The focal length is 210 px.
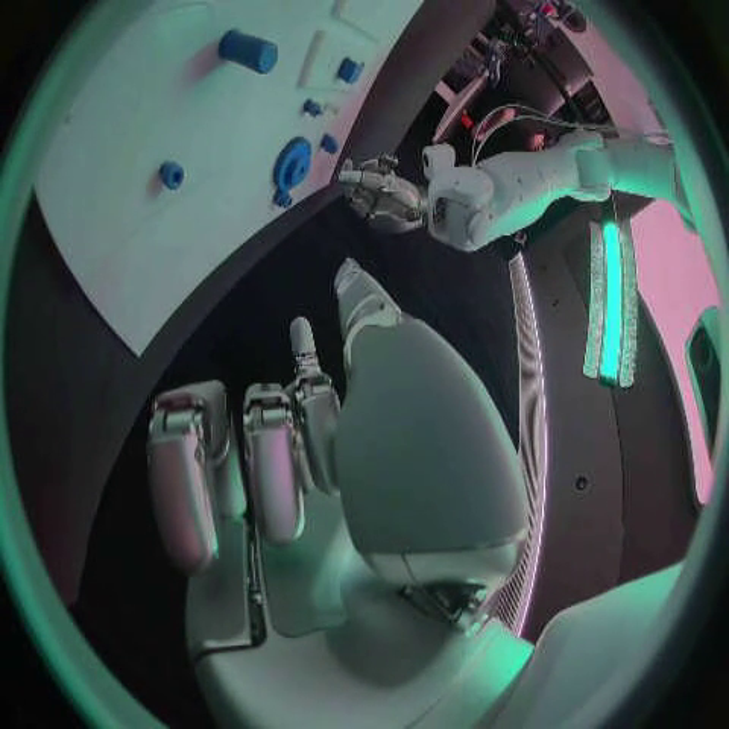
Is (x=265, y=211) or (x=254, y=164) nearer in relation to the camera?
(x=254, y=164)

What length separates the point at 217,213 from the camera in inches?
6.14

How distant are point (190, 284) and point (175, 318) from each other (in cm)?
4.4

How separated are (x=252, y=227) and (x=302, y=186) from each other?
0.346ft

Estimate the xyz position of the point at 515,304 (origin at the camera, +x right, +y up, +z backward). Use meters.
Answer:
(1.629, 0.498, -1.726)

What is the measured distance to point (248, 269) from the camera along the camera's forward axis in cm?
31.5

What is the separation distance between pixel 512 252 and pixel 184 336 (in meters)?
3.04

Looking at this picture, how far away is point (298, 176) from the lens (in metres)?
0.21

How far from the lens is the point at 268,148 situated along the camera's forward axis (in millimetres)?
155

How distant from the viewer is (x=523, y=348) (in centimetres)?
144.4

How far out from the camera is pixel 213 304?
266 millimetres

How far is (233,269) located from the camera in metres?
0.27

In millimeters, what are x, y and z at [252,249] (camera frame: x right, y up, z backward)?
(-175, 152, -293)

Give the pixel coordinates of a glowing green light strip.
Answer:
[611, 302]

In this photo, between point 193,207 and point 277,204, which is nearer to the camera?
point 193,207

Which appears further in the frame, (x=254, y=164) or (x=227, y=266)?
(x=227, y=266)

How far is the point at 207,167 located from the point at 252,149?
0.05m

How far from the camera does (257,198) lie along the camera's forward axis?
0.655ft
